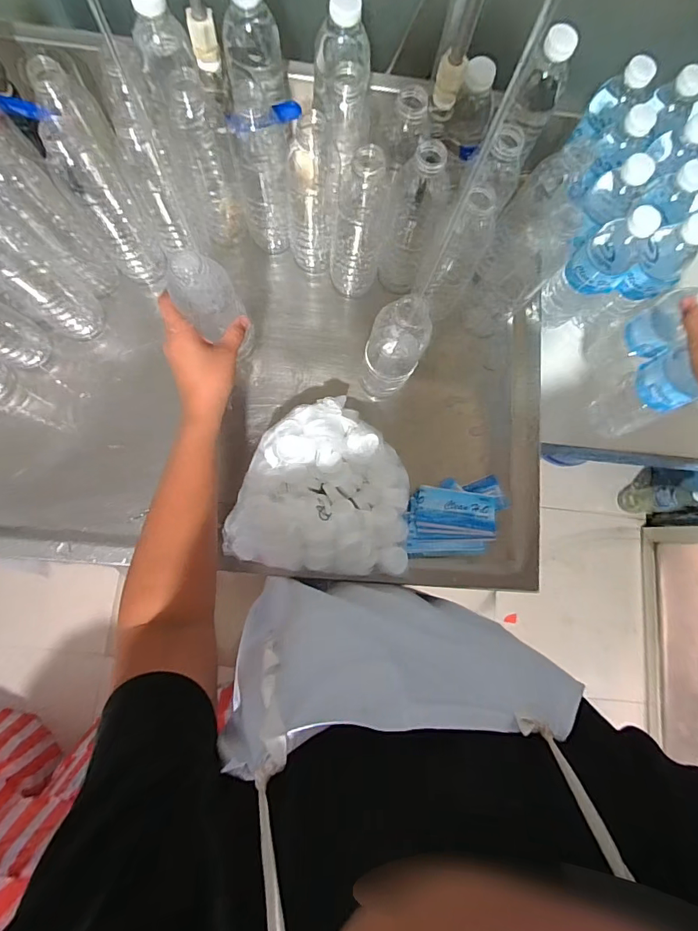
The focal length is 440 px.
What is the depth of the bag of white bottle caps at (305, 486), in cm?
53.3
